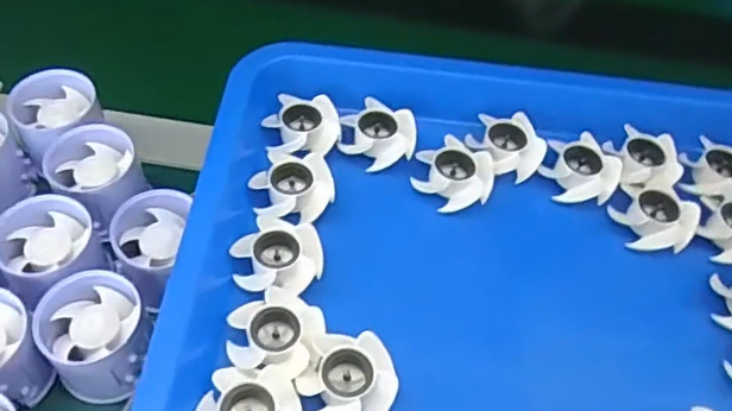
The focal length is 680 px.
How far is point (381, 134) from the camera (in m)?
0.384
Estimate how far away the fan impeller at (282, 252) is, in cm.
33.9
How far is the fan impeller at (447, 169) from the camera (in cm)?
38.1
